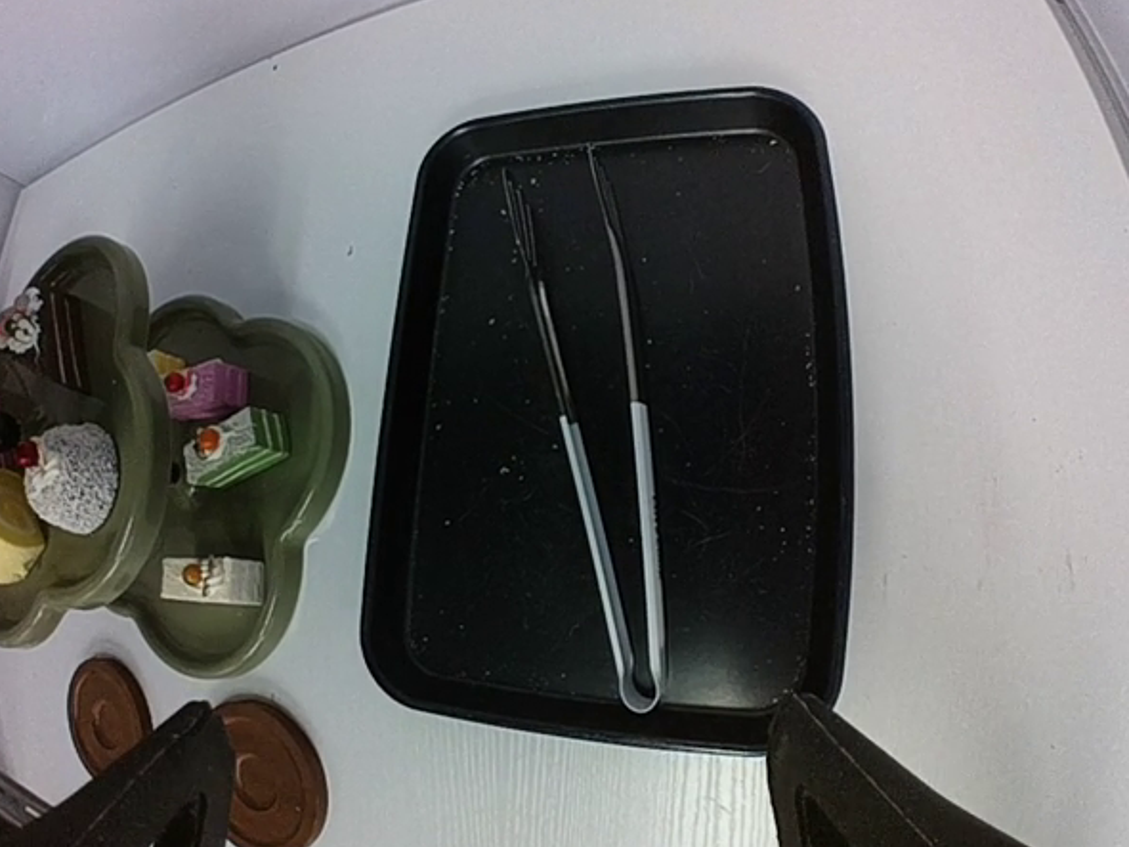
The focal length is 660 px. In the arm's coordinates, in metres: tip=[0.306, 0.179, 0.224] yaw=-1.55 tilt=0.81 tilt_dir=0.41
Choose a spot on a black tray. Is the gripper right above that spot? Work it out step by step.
Black tray: at (482, 629)
Where the gripper would land: (676, 636)
Gap right in the picture ≈ -0.101 m
Gap up in the picture ≈ 0.005 m
Picture right, in the arm's axes = (cos(yaw), sin(yaw)) = (cos(-1.55), sin(-1.55)) = (0.021, -1.000)
Picture up, in the arm's axes = (-sin(yaw), cos(yaw)) = (1.000, 0.021)
Move = gap right × picture right + gap up × picture up = -0.101 × (0.021, -1.000) + 0.005 × (1.000, 0.021) = (0.003, 0.101) m
New position = tip + move = (0.306, 0.179) + (0.003, 0.101) = (0.309, 0.280) m
Length of the move = √(0.003² + 0.101²) = 0.101 m
Lined up (within 0.02 m)? 0.101 ≥ 0.02, so no
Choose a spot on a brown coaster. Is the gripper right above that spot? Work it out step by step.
Brown coaster: at (277, 813)
Where the gripper would land: (676, 636)
Gap right in the picture ≈ -0.242 m
Gap up in the picture ≈ -0.122 m
Picture right, in the arm's axes = (cos(yaw), sin(yaw)) = (cos(-1.55), sin(-1.55)) = (0.021, -1.000)
Picture up, in the arm's axes = (-sin(yaw), cos(yaw)) = (1.000, 0.021)
Move = gap right × picture right + gap up × picture up = -0.242 × (0.021, -1.000) + (-0.122) × (1.000, 0.021) = (-0.127, 0.239) m
New position = tip + move = (0.306, 0.179) + (-0.127, 0.239) = (0.179, 0.418) m
Length of the move = √((-0.127)² + 0.239²) = 0.271 m
Lined up (within 0.02 m)? 0.271 ≥ 0.02, so no
